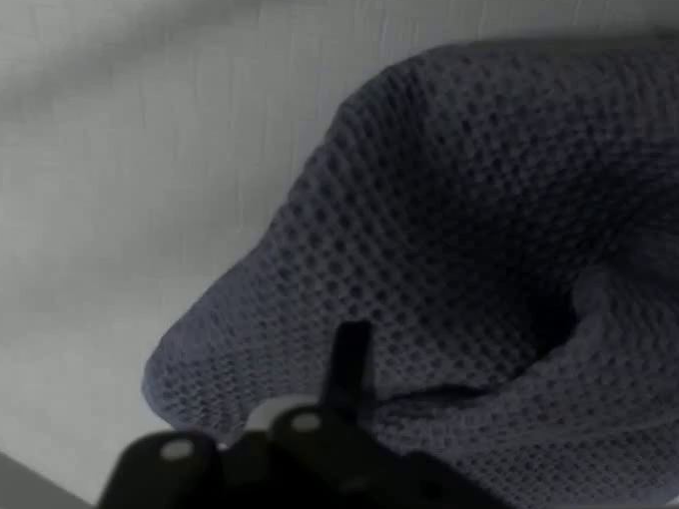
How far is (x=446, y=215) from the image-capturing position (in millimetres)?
175

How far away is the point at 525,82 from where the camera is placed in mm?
166

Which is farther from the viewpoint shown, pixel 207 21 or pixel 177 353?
pixel 177 353

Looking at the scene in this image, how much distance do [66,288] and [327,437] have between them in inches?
5.90

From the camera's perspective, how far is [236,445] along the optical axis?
0.398 ft

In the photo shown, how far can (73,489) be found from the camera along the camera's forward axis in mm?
285

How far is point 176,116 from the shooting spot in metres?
0.207

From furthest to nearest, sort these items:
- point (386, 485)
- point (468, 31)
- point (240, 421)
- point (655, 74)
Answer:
point (240, 421)
point (468, 31)
point (655, 74)
point (386, 485)

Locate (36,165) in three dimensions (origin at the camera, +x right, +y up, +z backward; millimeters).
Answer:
(-83, 25, -216)

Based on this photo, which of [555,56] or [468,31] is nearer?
[555,56]

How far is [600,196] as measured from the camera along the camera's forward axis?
0.560 ft

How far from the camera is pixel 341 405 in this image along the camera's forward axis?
5.00 inches

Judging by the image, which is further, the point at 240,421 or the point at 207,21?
the point at 240,421

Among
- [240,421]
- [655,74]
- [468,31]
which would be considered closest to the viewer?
[655,74]

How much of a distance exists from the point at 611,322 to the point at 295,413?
0.274ft

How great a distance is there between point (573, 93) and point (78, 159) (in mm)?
136

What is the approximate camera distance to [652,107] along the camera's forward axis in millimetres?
163

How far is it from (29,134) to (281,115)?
68mm

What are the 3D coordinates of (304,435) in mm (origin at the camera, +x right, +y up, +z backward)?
(-5, -28, -114)

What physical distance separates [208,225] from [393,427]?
0.084 m

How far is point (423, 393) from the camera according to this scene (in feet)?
0.612

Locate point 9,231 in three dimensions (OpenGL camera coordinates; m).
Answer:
(-0.095, 0.007, -0.228)

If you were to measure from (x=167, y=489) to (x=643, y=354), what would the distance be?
114 millimetres
